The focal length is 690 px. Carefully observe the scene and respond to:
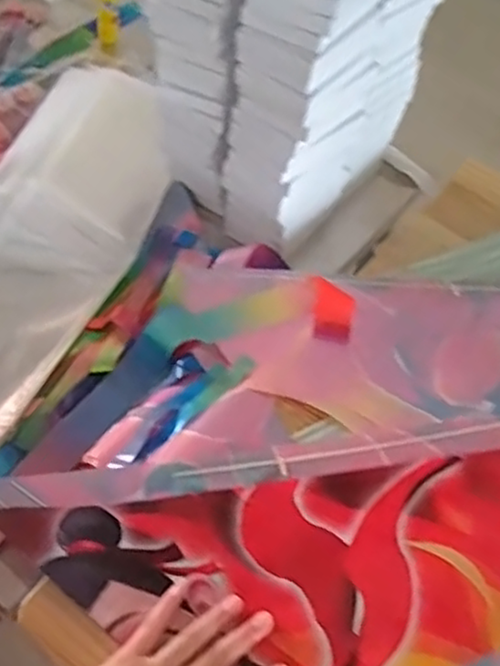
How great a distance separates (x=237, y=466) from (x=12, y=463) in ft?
0.703

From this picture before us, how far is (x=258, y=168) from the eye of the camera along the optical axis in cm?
72.7

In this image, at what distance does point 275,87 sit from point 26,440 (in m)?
0.414

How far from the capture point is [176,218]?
33.90 inches

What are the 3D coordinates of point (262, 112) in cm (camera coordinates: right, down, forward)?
(1.2, -22.0, 68.6)

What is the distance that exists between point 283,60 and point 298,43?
23mm

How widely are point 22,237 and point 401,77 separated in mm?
473

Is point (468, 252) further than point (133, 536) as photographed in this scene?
Yes

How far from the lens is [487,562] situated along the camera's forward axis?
0.573 m

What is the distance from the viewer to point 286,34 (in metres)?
0.618

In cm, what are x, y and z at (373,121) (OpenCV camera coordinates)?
(14.2, -24.4, 80.3)

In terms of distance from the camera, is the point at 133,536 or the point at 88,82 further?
the point at 88,82

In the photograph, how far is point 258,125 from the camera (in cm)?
69.7

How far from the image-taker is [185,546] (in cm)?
56.1

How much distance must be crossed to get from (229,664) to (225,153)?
505 millimetres

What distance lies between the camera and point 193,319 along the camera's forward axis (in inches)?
27.74

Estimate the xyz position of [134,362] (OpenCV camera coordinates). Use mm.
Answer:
(-120, 31, 703)

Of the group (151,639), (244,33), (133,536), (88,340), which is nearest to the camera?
(151,639)

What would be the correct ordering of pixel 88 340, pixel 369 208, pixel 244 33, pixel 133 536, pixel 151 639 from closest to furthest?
pixel 151 639 < pixel 133 536 < pixel 244 33 < pixel 88 340 < pixel 369 208

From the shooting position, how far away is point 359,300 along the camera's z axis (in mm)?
718

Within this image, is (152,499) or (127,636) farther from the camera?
(152,499)

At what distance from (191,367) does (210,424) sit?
7.9 centimetres

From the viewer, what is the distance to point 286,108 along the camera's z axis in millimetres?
663
